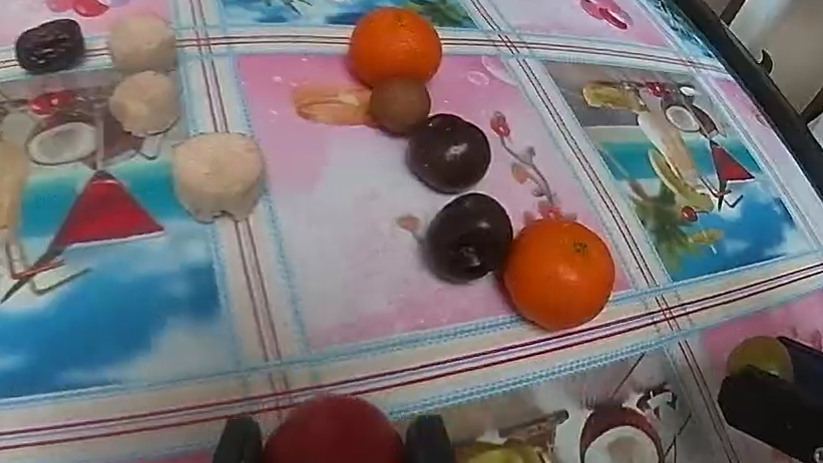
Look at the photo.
(1) Tell me how wide the dark fruit at 448,152 is. Measure in m. Round it.
Solution: 0.03 m
